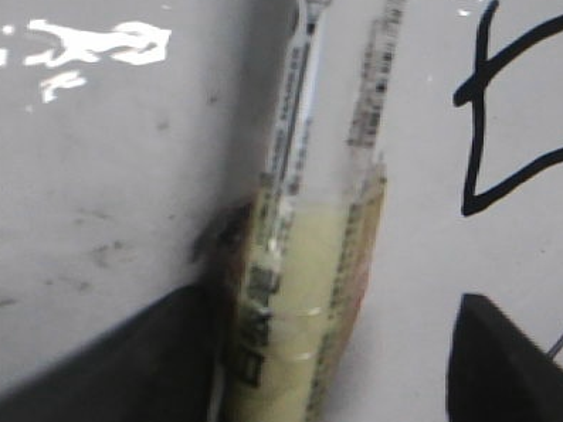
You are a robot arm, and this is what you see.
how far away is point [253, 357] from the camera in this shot 10.9 cm
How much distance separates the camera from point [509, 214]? 16.5 cm
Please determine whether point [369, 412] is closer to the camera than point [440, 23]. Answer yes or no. No
